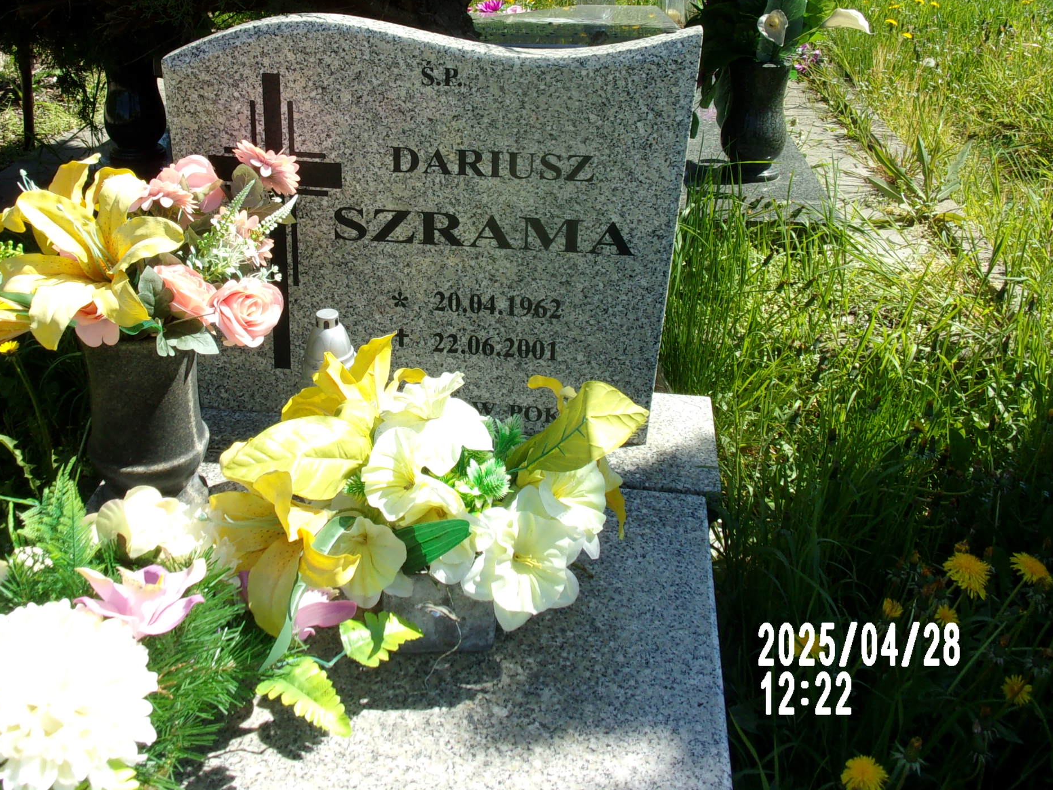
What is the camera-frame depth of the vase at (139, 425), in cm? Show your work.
Edge pixels: (122, 340), (122, 497)
Actual size across the view ≈ 18.1 cm
Size in pixels = 497 − 340 = 157 px
Focal length ≈ 1180 px
Depth = focal length × actual size / size in pixels = 1180 × 18.1 / 157 = 136.0 cm
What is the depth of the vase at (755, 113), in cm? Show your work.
Edge pixels: (760, 63), (743, 182)
Actual size across the view ≈ 24.1 cm
Size in pixels = √((760 − 743)² + (182 − 63)²) = 120 px
Depth = focal length × actual size / size in pixels = 1180 × 24.1 / 120 = 237.0 cm
